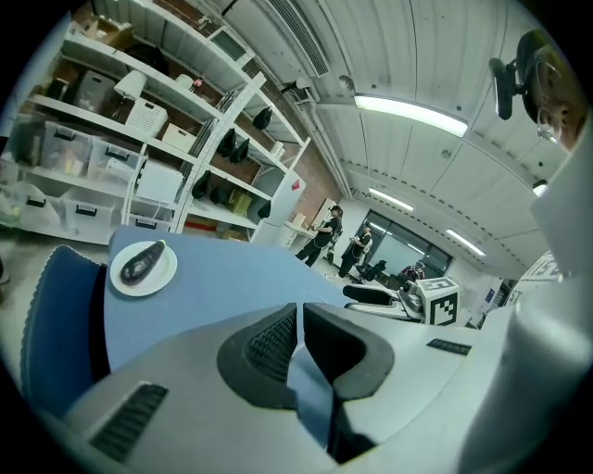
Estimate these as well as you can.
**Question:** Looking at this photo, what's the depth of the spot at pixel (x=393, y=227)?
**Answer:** 4.30 m

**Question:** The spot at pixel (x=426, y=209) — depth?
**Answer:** 2.83 m

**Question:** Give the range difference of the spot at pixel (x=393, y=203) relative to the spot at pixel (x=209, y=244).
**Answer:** 3.47 m

